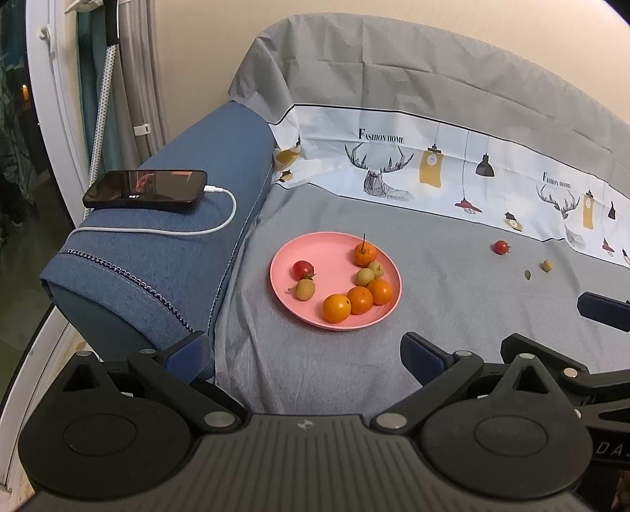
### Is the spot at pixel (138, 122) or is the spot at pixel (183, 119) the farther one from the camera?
the spot at pixel (183, 119)

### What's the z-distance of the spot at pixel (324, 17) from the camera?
roughly 56.1 cm

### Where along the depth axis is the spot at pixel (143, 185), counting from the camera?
roughly 31.8 cm

